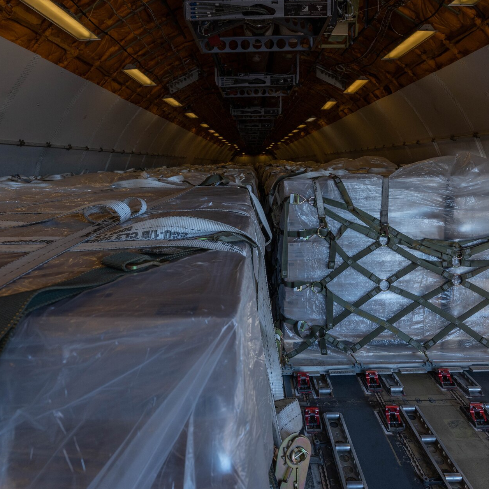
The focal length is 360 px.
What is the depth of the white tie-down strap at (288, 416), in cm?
135.3
